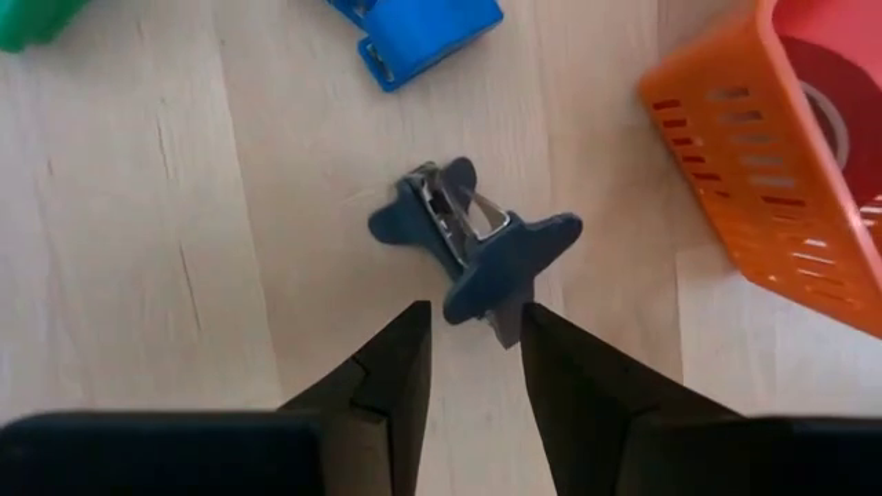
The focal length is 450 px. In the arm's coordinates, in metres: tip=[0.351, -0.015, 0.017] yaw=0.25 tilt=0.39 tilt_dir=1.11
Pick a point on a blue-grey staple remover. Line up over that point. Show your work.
Blue-grey staple remover: pixel (472, 237)
Going straight down, the gripper lands at: (471, 316)
Offset right in the image ≈ 0.001 m
Offset up in the image ≈ 0.020 m
Image right, in the arm's axes = (cos(yaw), sin(yaw)) = (cos(0.25), sin(0.25)) = (0.969, 0.247)
Image up, in the arm's axes = (-sin(yaw), cos(yaw)) = (-0.247, 0.969)
Move = offset right * image right + offset up * image up = 0.001 * (0.969, 0.247) + 0.020 * (-0.247, 0.969) = (-0.004, 0.020) m
New position = tip + move = (0.351, -0.015) + (-0.004, 0.020) = (0.347, 0.005) m
Distance to move = sqrt((-0.004)^2 + 0.020^2) = 0.02040 m
Lined up before the move (within 0.02 m)? 0.02040 >= 0.02, so no
